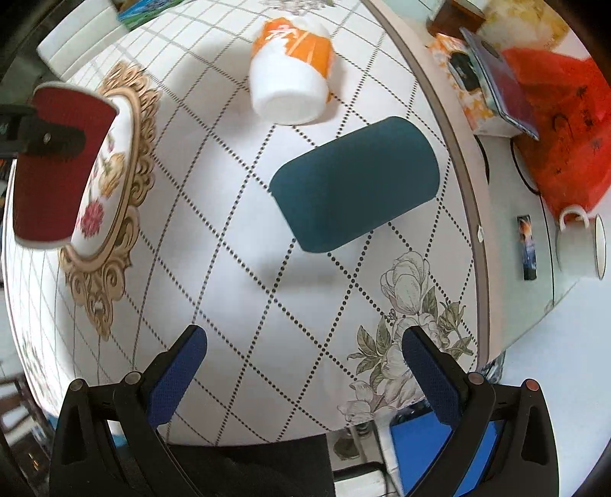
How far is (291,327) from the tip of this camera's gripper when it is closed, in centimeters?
6.9

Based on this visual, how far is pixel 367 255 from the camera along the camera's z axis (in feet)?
0.64

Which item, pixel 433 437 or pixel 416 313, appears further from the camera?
pixel 433 437

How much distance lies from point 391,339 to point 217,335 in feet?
0.51

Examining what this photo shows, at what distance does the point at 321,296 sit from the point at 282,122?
0.515 feet

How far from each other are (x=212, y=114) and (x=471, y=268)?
309 mm

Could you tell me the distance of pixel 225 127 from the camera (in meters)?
0.19

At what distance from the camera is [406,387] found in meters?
0.20

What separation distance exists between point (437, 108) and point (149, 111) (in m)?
0.34

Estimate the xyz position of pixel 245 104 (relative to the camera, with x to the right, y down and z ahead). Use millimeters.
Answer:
(-59, -156, 193)

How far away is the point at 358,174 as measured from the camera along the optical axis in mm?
131

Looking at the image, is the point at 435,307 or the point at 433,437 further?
the point at 433,437

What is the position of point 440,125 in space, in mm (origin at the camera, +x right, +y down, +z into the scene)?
(152, -149, 198)

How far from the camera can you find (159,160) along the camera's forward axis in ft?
0.62

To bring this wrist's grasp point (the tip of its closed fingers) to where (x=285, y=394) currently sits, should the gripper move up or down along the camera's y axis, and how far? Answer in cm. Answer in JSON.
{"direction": "down", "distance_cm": 8.8}

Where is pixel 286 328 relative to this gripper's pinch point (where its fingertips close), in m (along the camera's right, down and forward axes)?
(-0.016, 0.022, 0.064)

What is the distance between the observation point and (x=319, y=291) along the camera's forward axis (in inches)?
7.65

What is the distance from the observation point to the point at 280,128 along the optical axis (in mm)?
194

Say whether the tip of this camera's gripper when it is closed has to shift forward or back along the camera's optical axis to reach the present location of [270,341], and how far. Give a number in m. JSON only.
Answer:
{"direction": "forward", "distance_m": 0.064}

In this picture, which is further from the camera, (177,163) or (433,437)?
(433,437)

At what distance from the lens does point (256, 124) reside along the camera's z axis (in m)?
0.19

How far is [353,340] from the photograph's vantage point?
7.67 inches

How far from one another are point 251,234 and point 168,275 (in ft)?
0.29

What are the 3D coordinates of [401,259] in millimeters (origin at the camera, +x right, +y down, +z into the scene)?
(86, -1, 197)

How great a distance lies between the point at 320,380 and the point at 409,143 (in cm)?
20.3
